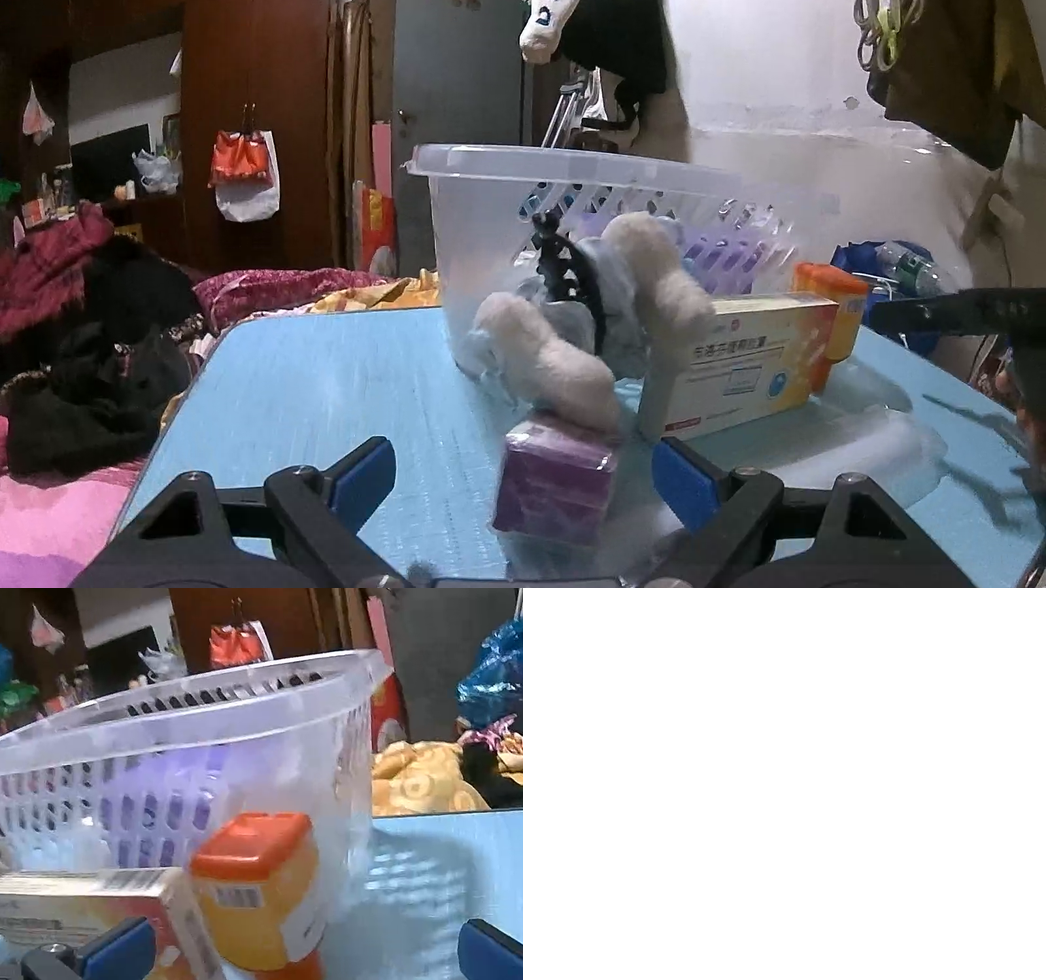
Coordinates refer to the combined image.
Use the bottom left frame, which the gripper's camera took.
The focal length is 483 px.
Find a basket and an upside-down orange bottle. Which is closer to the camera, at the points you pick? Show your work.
Basket: at (186, 766), depth ~ 20.5 cm
Upside-down orange bottle: at (269, 888), depth ~ 17.1 cm
Depths: 17.1 < 20.5
Closer to the camera: upside-down orange bottle
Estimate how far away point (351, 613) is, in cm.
243.5
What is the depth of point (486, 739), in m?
1.208
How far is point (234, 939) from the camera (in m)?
0.184
